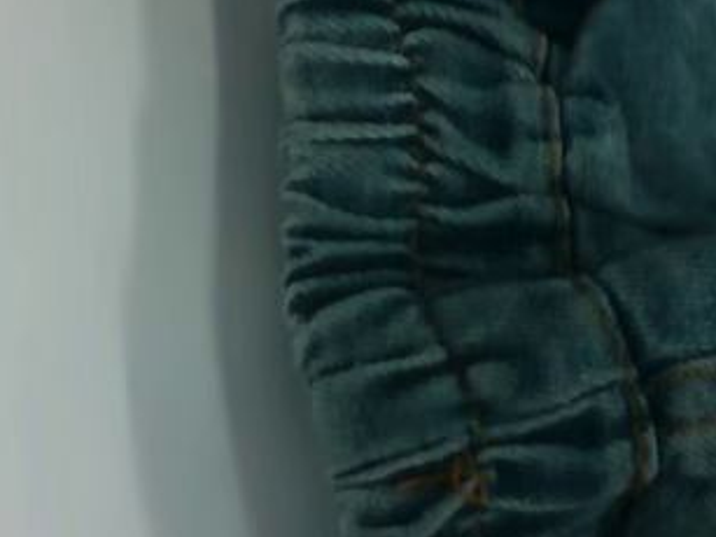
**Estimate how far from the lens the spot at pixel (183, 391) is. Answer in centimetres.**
22 centimetres

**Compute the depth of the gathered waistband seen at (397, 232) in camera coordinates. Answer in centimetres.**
23 centimetres

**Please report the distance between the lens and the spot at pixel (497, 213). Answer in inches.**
9 inches

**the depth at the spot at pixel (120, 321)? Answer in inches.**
9 inches

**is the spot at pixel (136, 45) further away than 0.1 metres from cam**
yes

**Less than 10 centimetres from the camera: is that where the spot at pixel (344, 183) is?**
no

